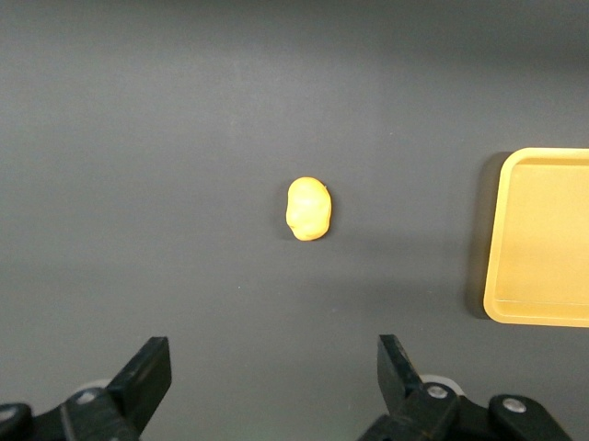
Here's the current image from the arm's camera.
Point to the tray, then give the depth in cm.
=> column 542, row 238, 52.5 centimetres
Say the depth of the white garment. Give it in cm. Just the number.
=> can't see any white garment
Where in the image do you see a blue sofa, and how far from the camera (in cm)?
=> not in this picture
Along the viewing direction, how far away is the spot at column 278, row 147? Give it in cm. Just the number.
=> 53.7
